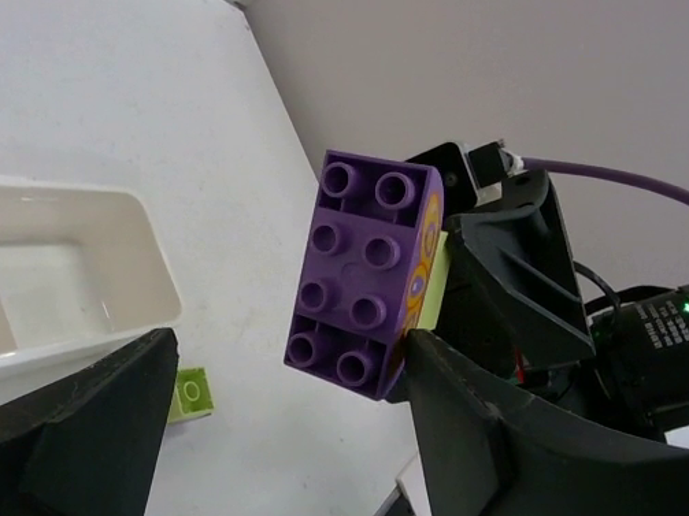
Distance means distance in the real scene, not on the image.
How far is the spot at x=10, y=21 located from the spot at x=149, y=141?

0.14 m

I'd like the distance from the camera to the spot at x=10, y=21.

0.41 m

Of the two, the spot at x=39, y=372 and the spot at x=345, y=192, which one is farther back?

The spot at x=39, y=372

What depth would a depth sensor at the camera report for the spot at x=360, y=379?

0.14 m

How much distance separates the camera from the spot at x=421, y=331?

0.14 m

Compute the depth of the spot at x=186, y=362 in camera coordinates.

0.41 m

